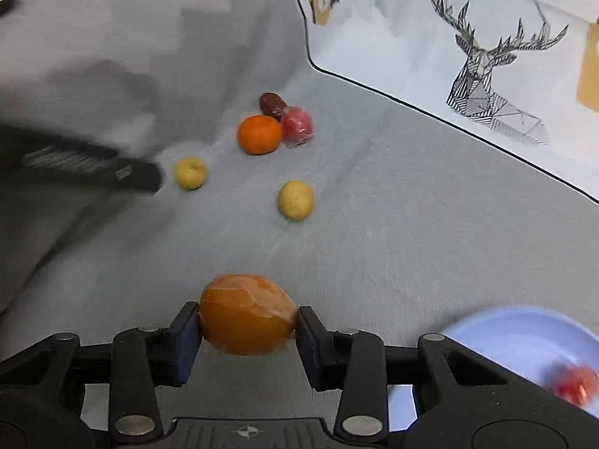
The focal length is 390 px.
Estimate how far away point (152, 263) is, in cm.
26.0
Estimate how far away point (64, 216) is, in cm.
24.0
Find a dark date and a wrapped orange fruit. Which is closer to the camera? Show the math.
Dark date: at (271, 102), depth ~ 34.8 cm
Wrapped orange fruit: at (247, 314), depth ~ 12.7 cm
Depths: 12.7 < 34.8
Answer: wrapped orange fruit
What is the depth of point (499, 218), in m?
0.265
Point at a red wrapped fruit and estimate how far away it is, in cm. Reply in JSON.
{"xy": [297, 125], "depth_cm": 31.8}
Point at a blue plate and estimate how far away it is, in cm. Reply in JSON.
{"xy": [511, 341], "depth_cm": 19.0}
